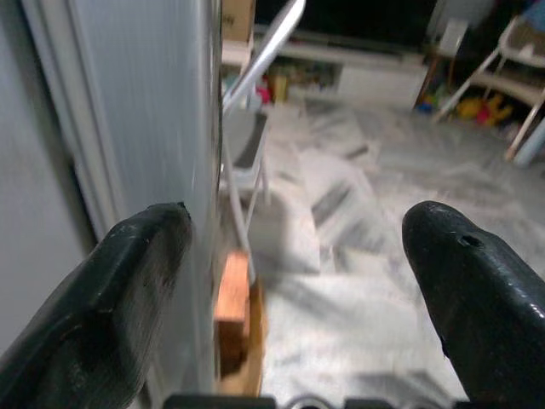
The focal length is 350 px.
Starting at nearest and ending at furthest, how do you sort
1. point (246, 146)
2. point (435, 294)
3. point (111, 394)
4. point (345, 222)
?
point (111, 394) < point (435, 294) < point (246, 146) < point (345, 222)

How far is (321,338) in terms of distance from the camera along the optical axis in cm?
93.6

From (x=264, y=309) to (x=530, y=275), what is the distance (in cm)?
95.8

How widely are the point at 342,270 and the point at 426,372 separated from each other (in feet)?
1.197

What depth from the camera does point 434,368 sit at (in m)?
0.920

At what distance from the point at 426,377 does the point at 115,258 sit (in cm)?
103.0

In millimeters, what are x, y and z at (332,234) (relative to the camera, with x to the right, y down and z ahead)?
(206, 109, 1262)

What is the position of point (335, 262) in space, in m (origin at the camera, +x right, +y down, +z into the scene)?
(0.201, 0.191, 1.161)

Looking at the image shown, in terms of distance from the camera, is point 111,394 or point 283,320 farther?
point 283,320

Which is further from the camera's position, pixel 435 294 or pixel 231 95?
pixel 231 95

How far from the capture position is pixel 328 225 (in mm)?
1301

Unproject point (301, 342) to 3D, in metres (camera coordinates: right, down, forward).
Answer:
(0.069, 0.364, 0.921)

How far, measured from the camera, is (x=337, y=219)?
1.337 metres

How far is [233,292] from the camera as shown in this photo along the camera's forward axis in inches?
30.77

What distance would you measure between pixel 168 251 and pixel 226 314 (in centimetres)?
69.3

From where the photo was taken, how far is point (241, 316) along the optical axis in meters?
0.738

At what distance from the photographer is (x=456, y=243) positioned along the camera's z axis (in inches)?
3.02

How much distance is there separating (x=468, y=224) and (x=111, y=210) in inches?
3.85

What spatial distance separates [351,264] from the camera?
1.162 m

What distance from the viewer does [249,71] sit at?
2.178ft

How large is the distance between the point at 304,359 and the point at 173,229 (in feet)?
2.926

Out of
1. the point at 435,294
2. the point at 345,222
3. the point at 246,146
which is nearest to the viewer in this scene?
the point at 435,294
